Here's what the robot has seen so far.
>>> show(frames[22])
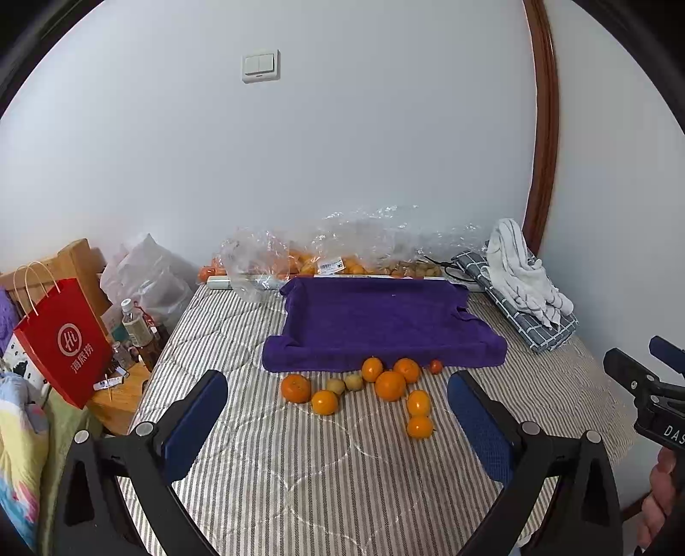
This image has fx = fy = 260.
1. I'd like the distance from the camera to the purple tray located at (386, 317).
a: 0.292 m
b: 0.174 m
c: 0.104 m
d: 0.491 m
d: 0.491 m
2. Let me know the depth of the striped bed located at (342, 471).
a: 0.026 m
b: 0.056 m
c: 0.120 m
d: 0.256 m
d: 0.256 m
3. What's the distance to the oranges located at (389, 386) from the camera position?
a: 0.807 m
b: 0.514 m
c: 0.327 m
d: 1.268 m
c: 0.327 m
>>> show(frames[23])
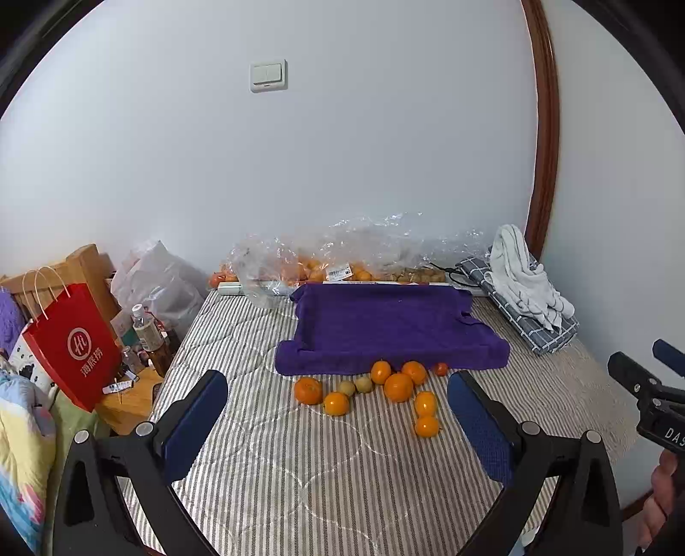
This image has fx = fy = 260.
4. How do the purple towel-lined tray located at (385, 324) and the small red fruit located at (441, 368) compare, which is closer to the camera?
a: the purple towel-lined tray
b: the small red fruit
b: the small red fruit
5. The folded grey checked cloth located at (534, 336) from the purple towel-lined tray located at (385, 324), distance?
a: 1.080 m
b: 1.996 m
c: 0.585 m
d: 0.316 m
d: 0.316 m
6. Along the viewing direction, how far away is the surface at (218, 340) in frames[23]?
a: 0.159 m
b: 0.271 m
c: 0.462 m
c: 0.462 m
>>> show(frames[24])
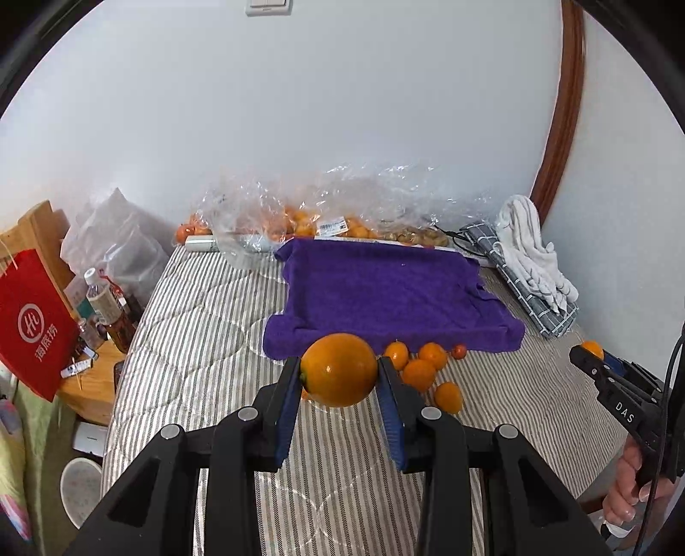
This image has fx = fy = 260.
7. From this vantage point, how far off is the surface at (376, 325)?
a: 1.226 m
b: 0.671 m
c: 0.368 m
c: 0.368 m
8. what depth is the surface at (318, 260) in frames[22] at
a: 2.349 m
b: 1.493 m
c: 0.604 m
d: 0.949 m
c: 0.604 m
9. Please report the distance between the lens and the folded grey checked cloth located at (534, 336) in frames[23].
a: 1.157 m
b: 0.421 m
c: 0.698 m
b: 0.421 m
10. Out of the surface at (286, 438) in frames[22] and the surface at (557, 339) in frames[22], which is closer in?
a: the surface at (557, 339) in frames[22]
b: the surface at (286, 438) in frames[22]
b: the surface at (286, 438) in frames[22]
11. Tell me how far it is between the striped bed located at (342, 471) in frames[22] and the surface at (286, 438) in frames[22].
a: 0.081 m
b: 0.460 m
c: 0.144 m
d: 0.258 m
a: 0.081 m
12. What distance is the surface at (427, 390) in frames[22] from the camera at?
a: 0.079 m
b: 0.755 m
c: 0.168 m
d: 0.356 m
d: 0.356 m
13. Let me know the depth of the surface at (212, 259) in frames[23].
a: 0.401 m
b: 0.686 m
b: 0.686 m
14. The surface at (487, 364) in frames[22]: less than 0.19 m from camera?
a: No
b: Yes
a: No
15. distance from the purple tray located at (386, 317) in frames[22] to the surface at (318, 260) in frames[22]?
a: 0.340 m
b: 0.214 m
b: 0.214 m
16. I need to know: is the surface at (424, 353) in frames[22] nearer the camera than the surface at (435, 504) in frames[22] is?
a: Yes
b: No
b: No
